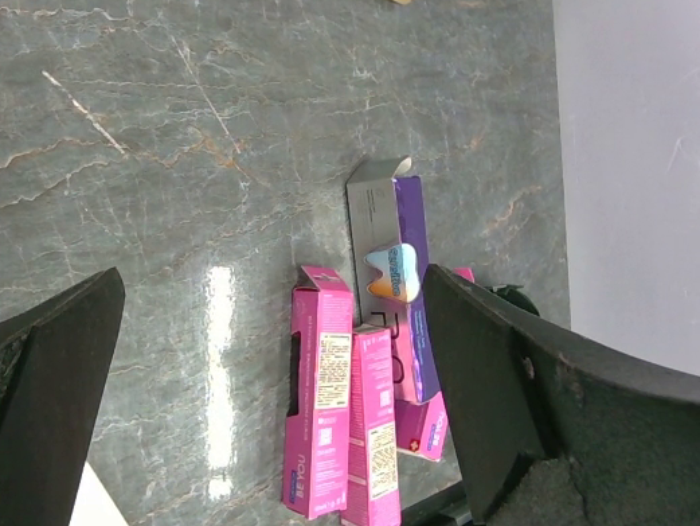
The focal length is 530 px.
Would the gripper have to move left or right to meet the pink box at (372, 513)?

right

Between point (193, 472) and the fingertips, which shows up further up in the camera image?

the fingertips

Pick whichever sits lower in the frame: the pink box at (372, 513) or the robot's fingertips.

the pink box at (372, 513)

